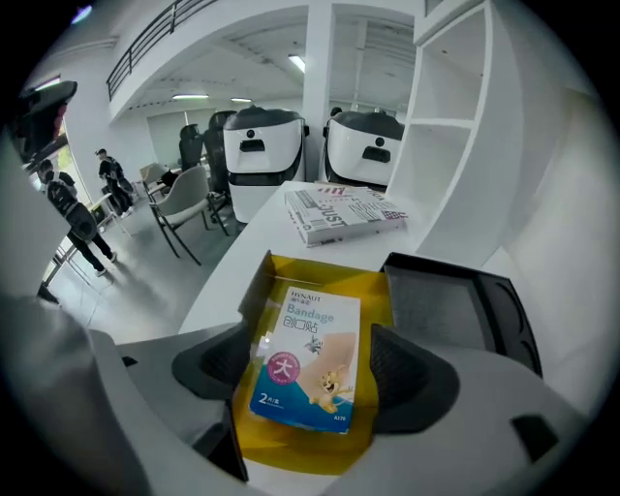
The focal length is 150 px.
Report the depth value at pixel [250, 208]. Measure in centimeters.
About 106.6 centimeters.
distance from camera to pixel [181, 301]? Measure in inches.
About 36.3 inches.
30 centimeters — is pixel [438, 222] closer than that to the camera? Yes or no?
Yes.
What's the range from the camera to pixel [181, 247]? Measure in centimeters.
About 130.1 centimeters.
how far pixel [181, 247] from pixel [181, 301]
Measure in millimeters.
About 697 millimeters.
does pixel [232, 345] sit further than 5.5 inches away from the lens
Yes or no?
No.
